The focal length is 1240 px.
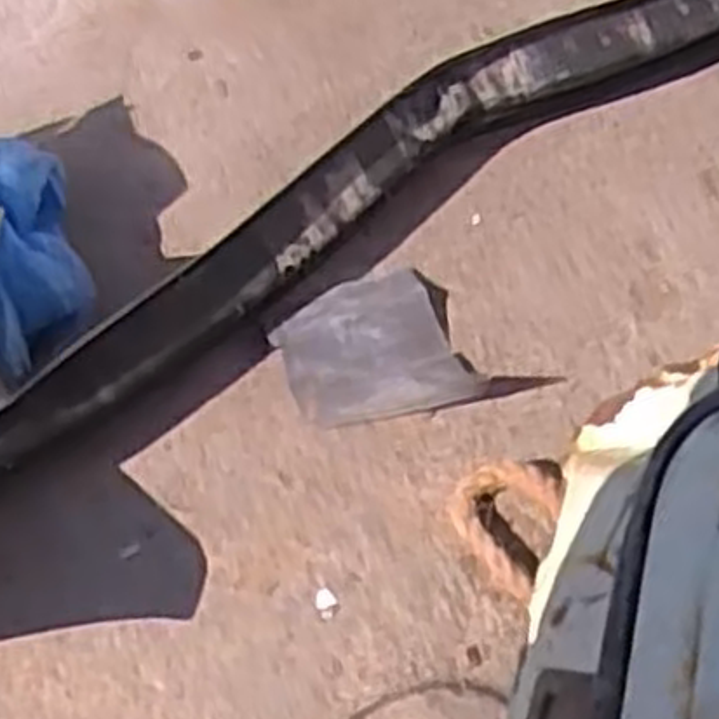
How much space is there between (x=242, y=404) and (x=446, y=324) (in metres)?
0.192

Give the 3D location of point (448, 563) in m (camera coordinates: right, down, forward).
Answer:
(0.067, 0.152, 0.937)

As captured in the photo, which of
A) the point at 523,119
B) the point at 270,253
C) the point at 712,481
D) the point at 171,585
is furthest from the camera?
the point at 523,119

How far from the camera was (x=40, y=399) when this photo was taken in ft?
3.077

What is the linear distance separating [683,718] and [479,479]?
0.413 metres

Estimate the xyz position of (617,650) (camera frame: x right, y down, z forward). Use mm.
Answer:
(132, 148, 639)

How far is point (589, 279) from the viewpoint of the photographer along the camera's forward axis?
3.665ft

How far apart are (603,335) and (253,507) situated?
34.3cm

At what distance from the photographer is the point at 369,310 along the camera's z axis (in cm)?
109.0

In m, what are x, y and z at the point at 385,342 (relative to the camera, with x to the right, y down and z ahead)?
(0.023, -0.016, 1.071)

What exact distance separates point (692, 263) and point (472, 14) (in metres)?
0.451

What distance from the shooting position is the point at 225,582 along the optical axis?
0.946 m

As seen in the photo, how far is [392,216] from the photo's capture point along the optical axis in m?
1.153

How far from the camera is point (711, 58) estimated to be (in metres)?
1.292

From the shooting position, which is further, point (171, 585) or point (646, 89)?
point (646, 89)

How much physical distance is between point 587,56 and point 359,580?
0.583m

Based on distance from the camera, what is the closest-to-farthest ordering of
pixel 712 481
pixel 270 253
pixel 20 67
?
1. pixel 712 481
2. pixel 270 253
3. pixel 20 67

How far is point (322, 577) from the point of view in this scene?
37.07 inches

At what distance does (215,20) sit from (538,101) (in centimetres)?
38.5

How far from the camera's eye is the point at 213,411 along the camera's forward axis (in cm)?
104.2

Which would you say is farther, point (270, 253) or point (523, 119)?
point (523, 119)

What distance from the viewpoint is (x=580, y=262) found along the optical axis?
1.126 meters

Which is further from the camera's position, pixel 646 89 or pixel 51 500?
pixel 646 89
